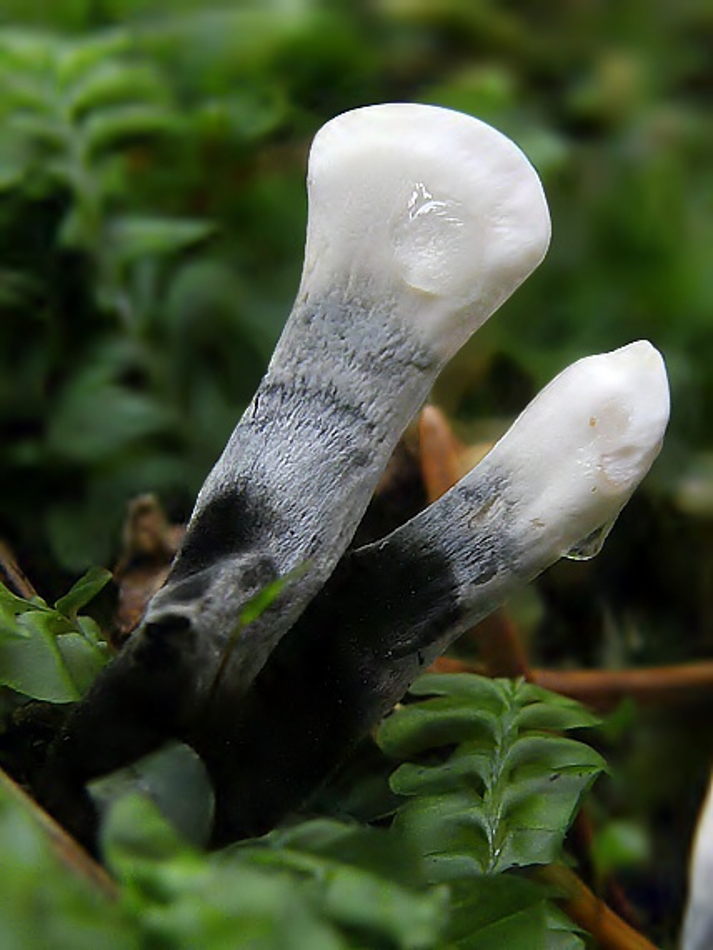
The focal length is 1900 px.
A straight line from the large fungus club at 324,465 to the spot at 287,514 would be 0.2cm long.
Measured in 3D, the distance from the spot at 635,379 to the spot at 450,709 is 1.2cm.
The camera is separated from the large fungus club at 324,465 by 5.5cm.
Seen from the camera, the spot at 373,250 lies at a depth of 5.4cm.
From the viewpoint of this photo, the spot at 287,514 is 5.4cm away.
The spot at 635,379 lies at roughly 5.4cm from the camera.
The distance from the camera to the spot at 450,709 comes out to 5.8cm.
